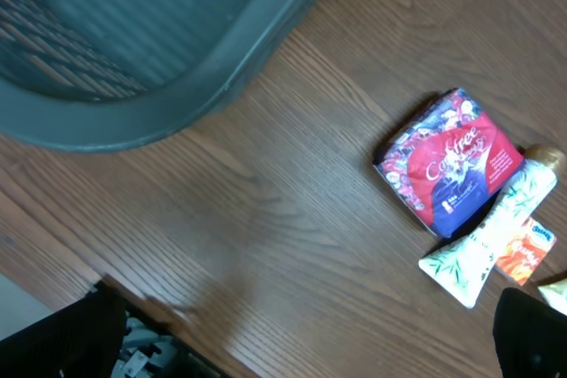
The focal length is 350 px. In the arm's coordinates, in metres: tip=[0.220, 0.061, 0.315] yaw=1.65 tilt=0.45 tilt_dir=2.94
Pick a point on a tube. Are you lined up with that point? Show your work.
Tube: at (458, 265)
Going straight down, the gripper lands at: (266, 203)
Gap right in the picture ~ 0.219 m
Gap up in the picture ~ -0.065 m
Picture right, in the arm's axes = (cos(yaw), sin(yaw)) = (cos(1.65), sin(1.65)) = (-0.079, 0.997)
Picture up, in the arm's axes = (-sin(yaw), cos(yaw)) = (-0.997, -0.079)
Move = gap right * picture right + gap up * picture up = 0.219 * (-0.079, 0.997) + (-0.065) * (-0.997, -0.079) = (0.048, 0.223) m
Target = tip + move = (0.220, 0.061) + (0.048, 0.223) = (0.268, 0.284) m
Length of the move = sqrt(0.048**2 + 0.223**2) = 0.228 m
Lined up (within 0.02 m)? 0.228 >= 0.02, so no
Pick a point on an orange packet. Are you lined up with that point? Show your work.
Orange packet: at (533, 241)
Going straight down, the gripper lands at: (266, 203)
Gap right in the picture ~ 0.322 m
Gap up in the picture ~ -0.042 m
Picture right, in the arm's axes = (cos(yaw), sin(yaw)) = (cos(1.65), sin(1.65)) = (-0.079, 0.997)
Picture up, in the arm's axes = (-sin(yaw), cos(yaw)) = (-0.997, -0.079)
Move = gap right * picture right + gap up * picture up = 0.322 * (-0.079, 0.997) + (-0.042) * (-0.997, -0.079) = (0.016, 0.324) m
Target = tip + move = (0.220, 0.061) + (0.016, 0.324) = (0.236, 0.385) m
Length of the move = sqrt(0.016**2 + 0.324**2) = 0.324 m
Lined up (within 0.02 m)? 0.324 >= 0.02, so no
